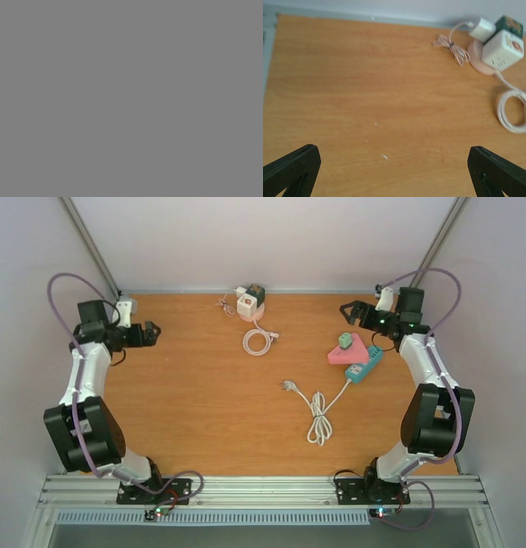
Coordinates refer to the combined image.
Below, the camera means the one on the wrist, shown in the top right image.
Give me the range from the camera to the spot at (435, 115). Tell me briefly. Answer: The distance between the lens and the spot at (435, 115) is 334 mm.
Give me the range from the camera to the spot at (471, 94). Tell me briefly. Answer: The distance between the lens and the spot at (471, 94) is 375 mm.
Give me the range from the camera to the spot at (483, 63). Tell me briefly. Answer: The distance between the lens and the spot at (483, 63) is 379 mm.
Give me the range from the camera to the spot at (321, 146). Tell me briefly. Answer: The distance between the lens and the spot at (321, 146) is 265 mm.
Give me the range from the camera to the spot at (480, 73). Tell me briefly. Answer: The distance between the lens and the spot at (480, 73) is 406 mm.
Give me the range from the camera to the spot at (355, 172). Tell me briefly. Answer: The distance between the lens and the spot at (355, 172) is 263 mm.
